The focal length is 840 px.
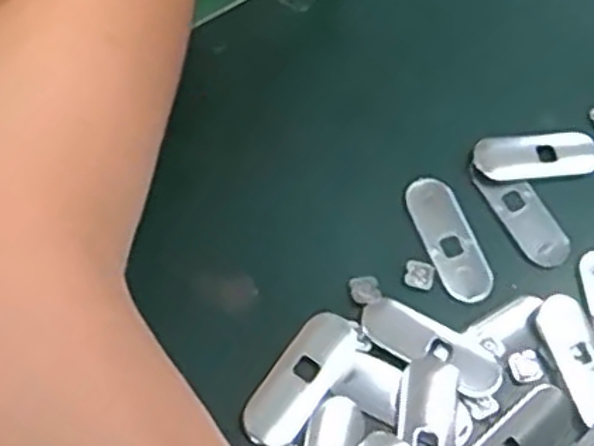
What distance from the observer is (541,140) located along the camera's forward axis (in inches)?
13.13

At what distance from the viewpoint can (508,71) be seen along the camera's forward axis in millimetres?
353

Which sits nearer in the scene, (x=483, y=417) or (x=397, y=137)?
(x=483, y=417)

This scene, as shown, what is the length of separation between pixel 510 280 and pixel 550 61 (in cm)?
10.7

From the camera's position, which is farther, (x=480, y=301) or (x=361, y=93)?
(x=361, y=93)

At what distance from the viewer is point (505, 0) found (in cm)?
37.1

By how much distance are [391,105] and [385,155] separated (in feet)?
0.08

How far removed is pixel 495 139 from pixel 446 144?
0.02 m

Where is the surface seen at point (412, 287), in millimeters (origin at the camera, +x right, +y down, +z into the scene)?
(42, 23, 301)

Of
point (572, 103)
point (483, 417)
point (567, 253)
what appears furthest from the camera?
point (572, 103)

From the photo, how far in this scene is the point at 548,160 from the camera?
32.8 centimetres

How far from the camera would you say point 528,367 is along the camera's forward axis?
0.29 m

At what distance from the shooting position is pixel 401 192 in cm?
31.9

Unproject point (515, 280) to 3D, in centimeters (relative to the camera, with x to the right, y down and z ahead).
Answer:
(8.0, 2.1, 30.6)

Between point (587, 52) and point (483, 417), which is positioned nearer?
point (483, 417)

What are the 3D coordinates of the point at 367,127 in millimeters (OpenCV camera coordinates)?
(28, -38, 334)

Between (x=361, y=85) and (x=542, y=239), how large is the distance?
0.310ft

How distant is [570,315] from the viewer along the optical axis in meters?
0.30

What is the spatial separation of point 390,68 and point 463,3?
5.1cm

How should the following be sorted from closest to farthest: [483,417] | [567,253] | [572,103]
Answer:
[483,417], [567,253], [572,103]

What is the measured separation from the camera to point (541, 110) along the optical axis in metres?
0.34

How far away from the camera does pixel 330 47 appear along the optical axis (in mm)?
347

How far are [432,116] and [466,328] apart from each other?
90 mm
